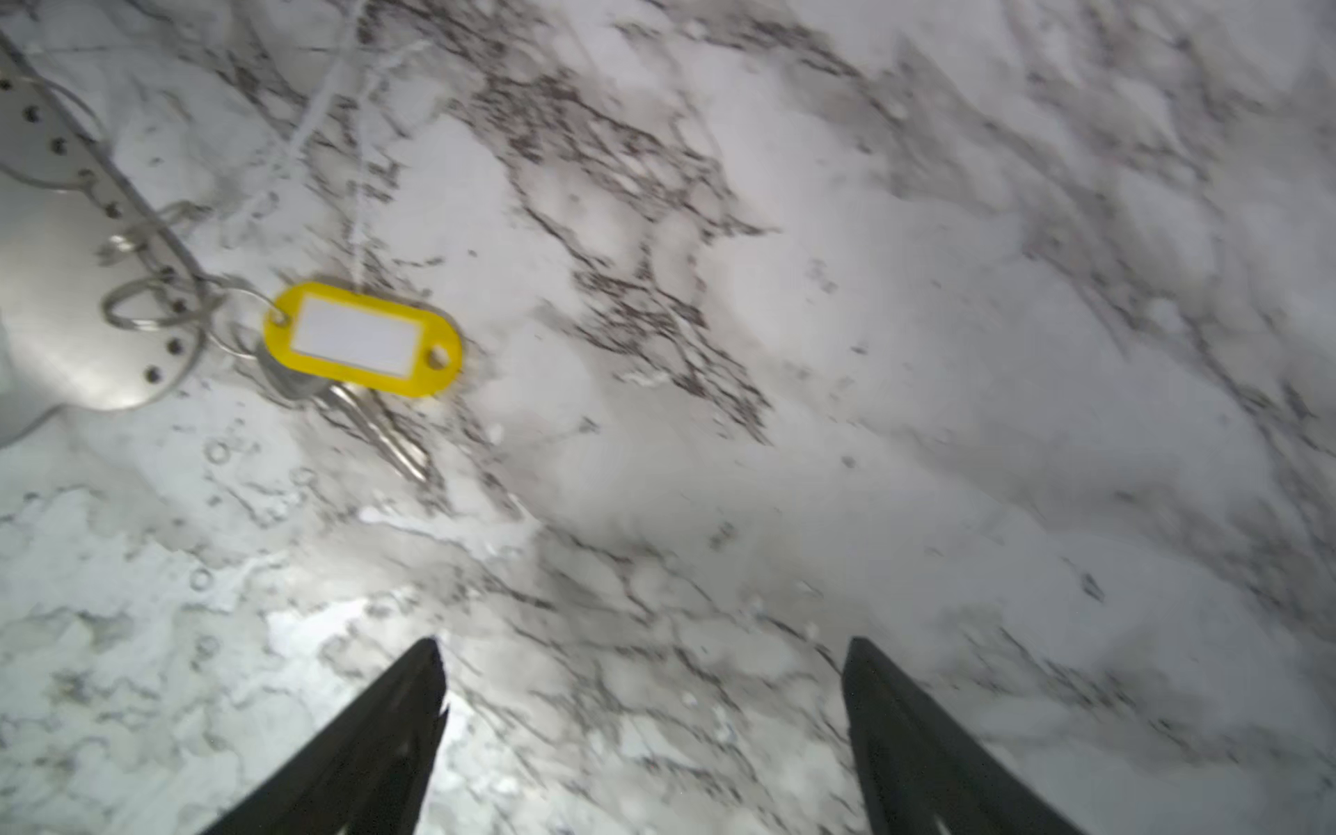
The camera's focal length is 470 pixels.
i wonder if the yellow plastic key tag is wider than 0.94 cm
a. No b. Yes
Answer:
b.
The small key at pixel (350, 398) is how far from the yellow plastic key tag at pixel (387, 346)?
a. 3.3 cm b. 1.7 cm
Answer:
b.
